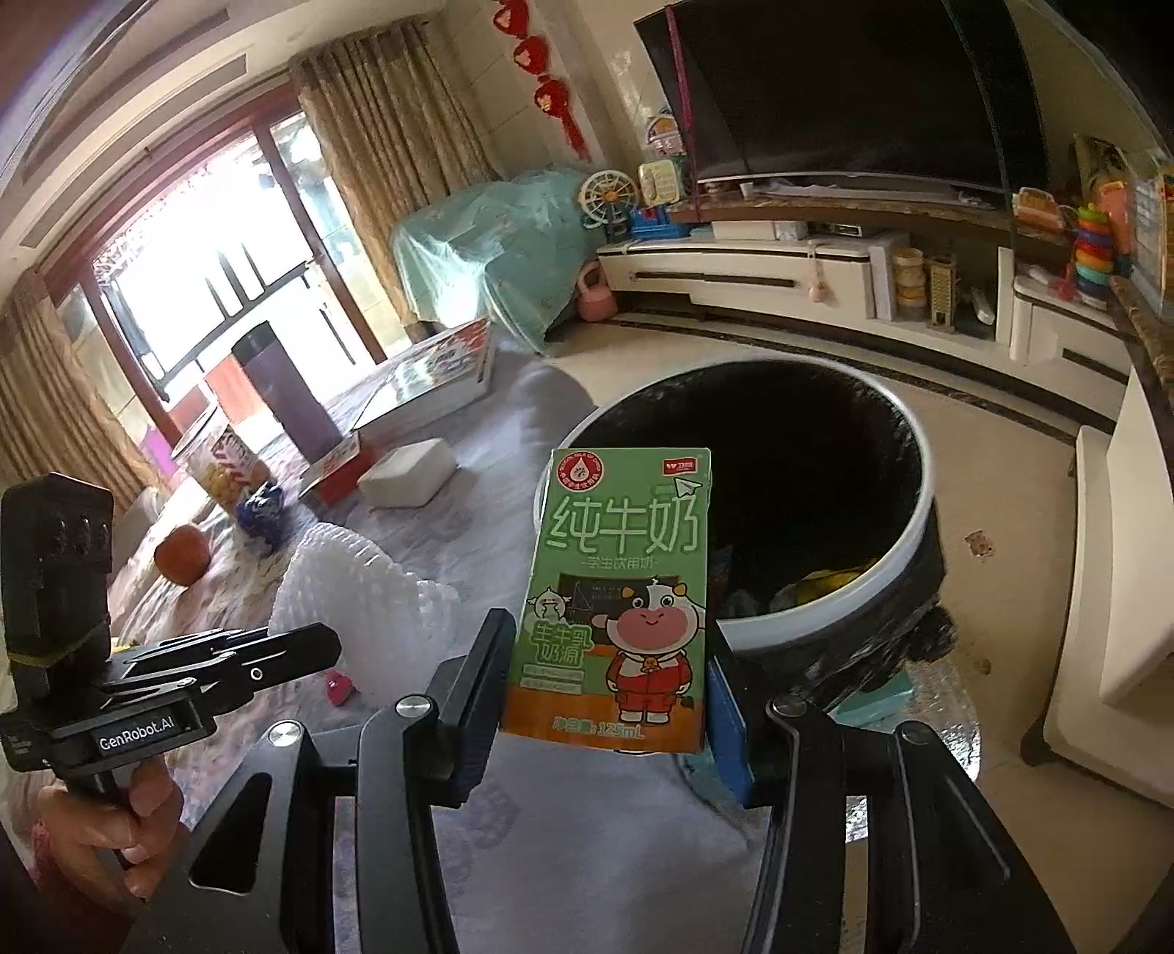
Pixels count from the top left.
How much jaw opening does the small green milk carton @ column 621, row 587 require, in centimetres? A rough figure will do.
4 cm
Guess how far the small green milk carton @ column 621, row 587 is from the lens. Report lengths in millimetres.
109 mm
